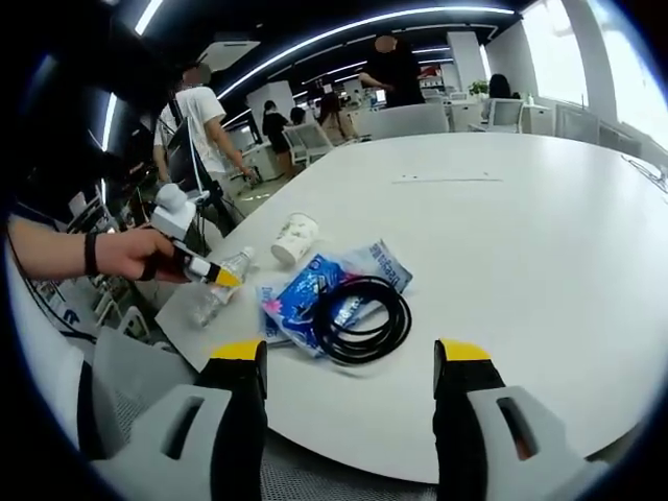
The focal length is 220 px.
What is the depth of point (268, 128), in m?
3.13
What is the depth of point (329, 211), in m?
0.53
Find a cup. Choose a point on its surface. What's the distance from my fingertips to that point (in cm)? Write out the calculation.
Where the fingertips would meet: at (362, 333), depth: about 12.8 cm
Cup: at (297, 235), depth: about 38.1 cm
Forward = object depth - fingertip depth = 38.1 - 12.8 = 25.3 cm
Right of the fingertips: about -9.3 cm
Down from the fingertips: about -7.1 cm
Straight-line distance = sqrt(forward^2 + right^2 + down^2) = sqrt(25.3^2 + (-9.3)^2 + (-7.1)^2) = 27.9 cm
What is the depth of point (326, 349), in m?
0.23
